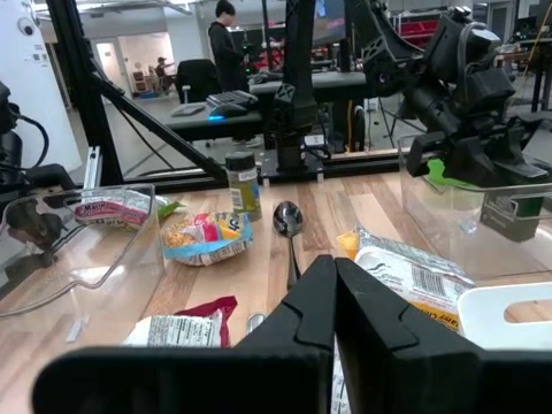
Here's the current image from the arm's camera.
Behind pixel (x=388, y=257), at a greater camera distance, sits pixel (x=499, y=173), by 8 centimeters.
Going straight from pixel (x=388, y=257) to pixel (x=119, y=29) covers 470 centimeters.
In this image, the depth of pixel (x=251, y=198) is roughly 59 centimeters.
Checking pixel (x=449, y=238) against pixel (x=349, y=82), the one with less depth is pixel (x=449, y=238).
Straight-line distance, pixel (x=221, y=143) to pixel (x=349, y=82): 47 centimeters.
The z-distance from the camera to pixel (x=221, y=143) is 125 centimeters.
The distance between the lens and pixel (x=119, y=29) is 419 centimeters.
